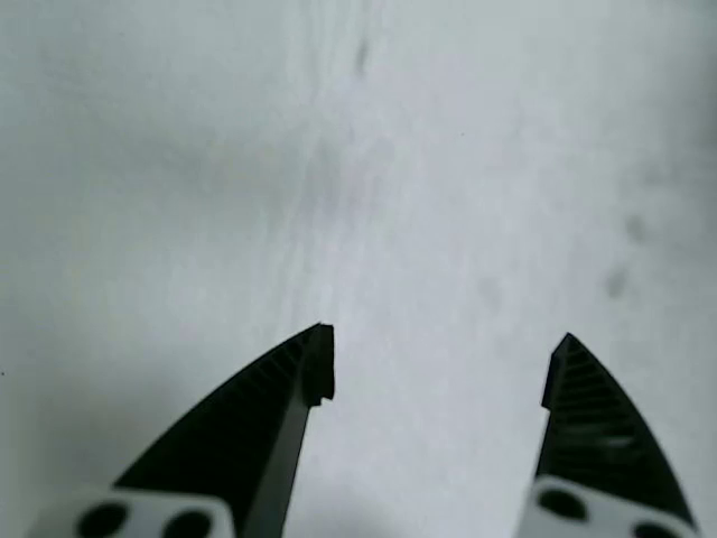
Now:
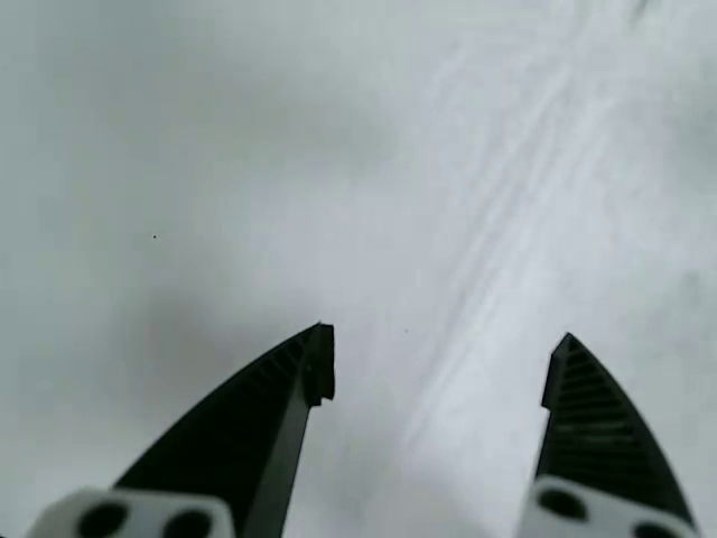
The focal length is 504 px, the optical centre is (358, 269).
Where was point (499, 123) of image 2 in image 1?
[276, 195]
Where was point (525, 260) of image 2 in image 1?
[338, 308]
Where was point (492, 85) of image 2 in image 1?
[259, 163]
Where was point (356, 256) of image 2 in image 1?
[189, 344]
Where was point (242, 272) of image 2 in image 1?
[92, 387]
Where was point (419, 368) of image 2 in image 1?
hidden
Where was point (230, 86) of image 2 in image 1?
[33, 224]
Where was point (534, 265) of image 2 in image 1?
[347, 310]
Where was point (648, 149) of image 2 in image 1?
[411, 183]
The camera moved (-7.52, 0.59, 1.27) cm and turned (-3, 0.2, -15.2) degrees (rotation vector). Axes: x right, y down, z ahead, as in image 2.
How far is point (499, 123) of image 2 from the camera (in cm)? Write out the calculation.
In image 1: (276, 195)
Lens distortion: small
Without the rotation = (276, 195) rotated by (3, -0.2, 15.2) degrees = (299, 149)
Parallax in x = 299 - 499 = -200 px
Pixels from centre = 299 - 358 = -59 px
Depth = (focal length * move right - pixels from centre * move ahead) / parallax = (504 * (-7.52) - (-59) * 1.27) / (-200) = (-3790.08 - (-74.93)) / (-200) = -3715.15 / (-200) = 18.6 cm
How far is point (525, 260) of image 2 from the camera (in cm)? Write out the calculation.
In image 1: (338, 308)
Lens distortion: small
Without the rotation = (338, 308) rotated by (3, -0.2, 15.2) degrees = (330, 275)
Parallax in x = 330 - 525 = -195 px
Pixels from centre = 330 - 358 = -28 px
Depth = (focal length * move right - pixels from centre * move ahead) / parallax = (504 * (-7.52) - (-28) * 1.27) / (-195) = (-3790.08 - (-35.56)) / (-195) = -3754.52 / (-195) = 19.3 cm
